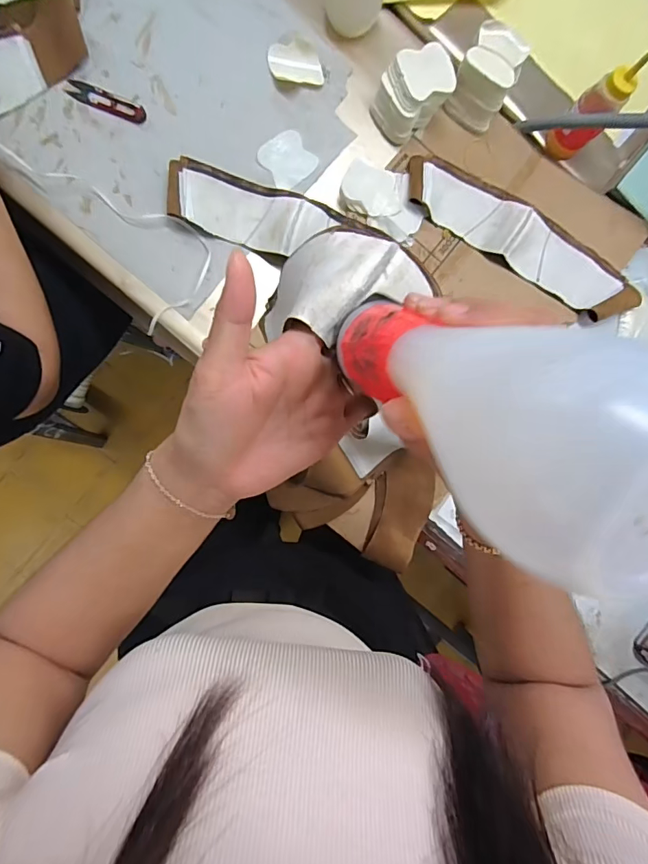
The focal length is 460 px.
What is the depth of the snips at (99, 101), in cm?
57.5
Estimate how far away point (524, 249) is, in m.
0.591
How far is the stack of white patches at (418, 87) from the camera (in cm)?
58.5
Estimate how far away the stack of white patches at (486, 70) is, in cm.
58.7
